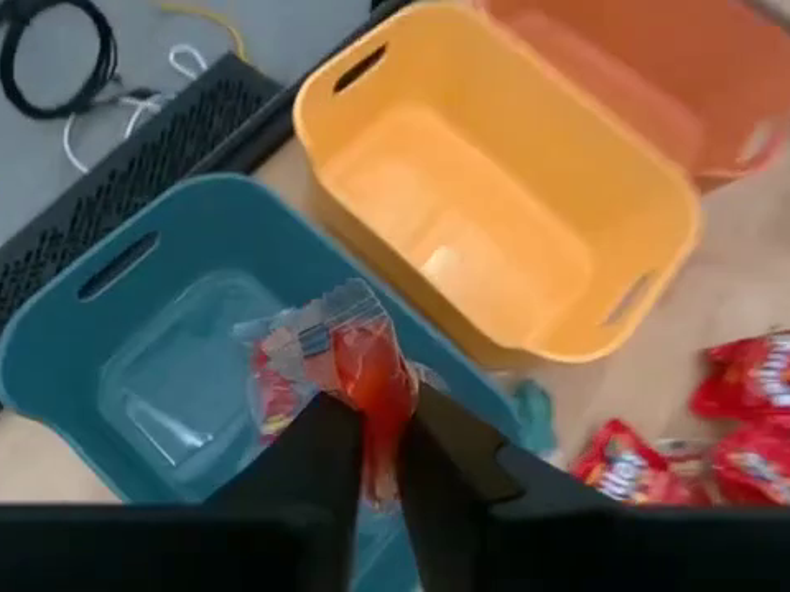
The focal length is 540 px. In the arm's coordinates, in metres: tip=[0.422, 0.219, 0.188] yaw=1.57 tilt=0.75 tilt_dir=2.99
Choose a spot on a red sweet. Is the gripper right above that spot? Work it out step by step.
Red sweet: at (357, 370)
Spot straight below the gripper: (309, 473)
Error right in the picture: about -0.009 m, ignoring height (the point only appears right of the landing spot because of the viewpoint)
Error up in the picture: about -0.001 m
Picture right, in the arm's axes = (cos(yaw), sin(yaw)) = (cos(1.57), sin(1.57)) = (0.001, 1.000)
Picture up, in the arm's axes = (-sin(yaw), cos(yaw)) = (-1.000, 0.001)
Move = error right * picture right + error up * picture up = -0.009 * (0.001, 1.000) + (-0.001) * (-1.000, 0.001) = (0.001, -0.009) m
Target = tip + move = (0.422, 0.219) + (0.001, -0.009) = (0.423, 0.210) m
Length of the move = sqrt(0.001^2 + (-0.009)^2) = 0.009 m
Lined up (within 0.02 m)? 0.009 < 0.02, so yes
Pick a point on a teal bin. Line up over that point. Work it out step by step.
Teal bin: at (68, 356)
Spot straight below the gripper: (309, 473)
Error right in the picture: about -0.117 m
Error up in the picture: about 0.048 m
Picture right, in the arm's axes = (cos(yaw), sin(yaw)) = (cos(1.57), sin(1.57)) = (0.001, 1.000)
Picture up, in the arm's axes = (-sin(yaw), cos(yaw)) = (-1.000, 0.001)
Move = error right * picture right + error up * picture up = -0.117 * (0.001, 1.000) + 0.048 * (-1.000, 0.001) = (-0.048, -0.117) m
Target = tip + move = (0.422, 0.219) + (-0.048, -0.117) = (0.374, 0.102) m
Length of the move = sqrt((-0.048)^2 + (-0.117)^2) = 0.126 m
Lined up to begin with (within 0.02 m)? 0.126 >= 0.02, so no
